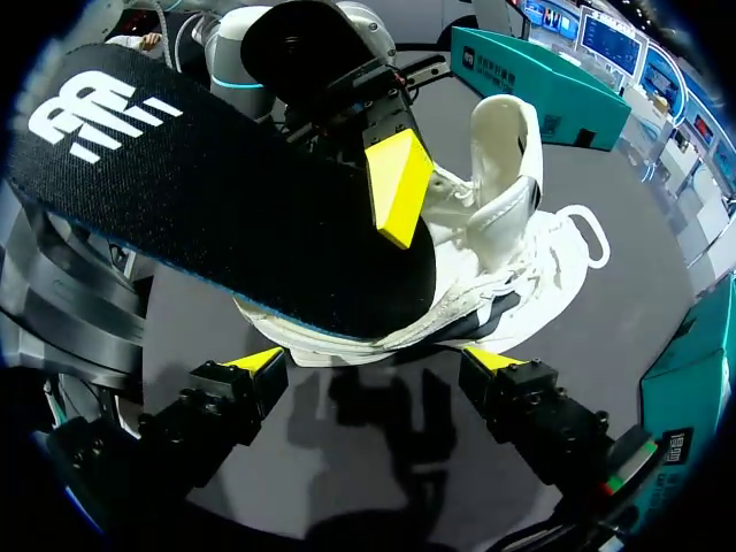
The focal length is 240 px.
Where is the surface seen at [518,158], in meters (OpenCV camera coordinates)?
(0.068, -0.050, 0.092)

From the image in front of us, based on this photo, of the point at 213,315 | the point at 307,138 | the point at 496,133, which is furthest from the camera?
the point at 213,315

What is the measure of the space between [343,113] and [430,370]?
0.193 metres

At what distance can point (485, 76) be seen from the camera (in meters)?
0.344

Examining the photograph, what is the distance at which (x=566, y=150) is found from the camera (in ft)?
0.990

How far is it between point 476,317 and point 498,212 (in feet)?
0.253

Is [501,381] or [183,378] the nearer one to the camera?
[501,381]

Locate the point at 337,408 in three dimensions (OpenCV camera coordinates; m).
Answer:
(-0.029, 0.117, 0.172)

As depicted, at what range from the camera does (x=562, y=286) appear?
0.149 metres

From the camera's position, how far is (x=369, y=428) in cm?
16.3

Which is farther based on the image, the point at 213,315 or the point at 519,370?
the point at 213,315

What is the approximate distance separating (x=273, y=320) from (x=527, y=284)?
15.4cm

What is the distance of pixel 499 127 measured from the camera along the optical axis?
90mm

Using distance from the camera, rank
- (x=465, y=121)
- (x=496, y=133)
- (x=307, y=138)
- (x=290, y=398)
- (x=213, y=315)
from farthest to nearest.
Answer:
(x=465, y=121) > (x=213, y=315) > (x=290, y=398) > (x=307, y=138) > (x=496, y=133)

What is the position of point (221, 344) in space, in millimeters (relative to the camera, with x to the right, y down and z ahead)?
(-154, 81, 204)

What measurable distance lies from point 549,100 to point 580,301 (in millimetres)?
295

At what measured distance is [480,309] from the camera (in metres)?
0.130

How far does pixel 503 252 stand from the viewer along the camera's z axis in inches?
3.84

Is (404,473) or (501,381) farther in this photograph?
(404,473)

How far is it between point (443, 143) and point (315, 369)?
328 mm

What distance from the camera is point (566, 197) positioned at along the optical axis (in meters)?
0.252

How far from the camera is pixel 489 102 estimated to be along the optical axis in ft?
0.275

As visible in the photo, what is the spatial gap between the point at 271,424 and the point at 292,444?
2.5 centimetres
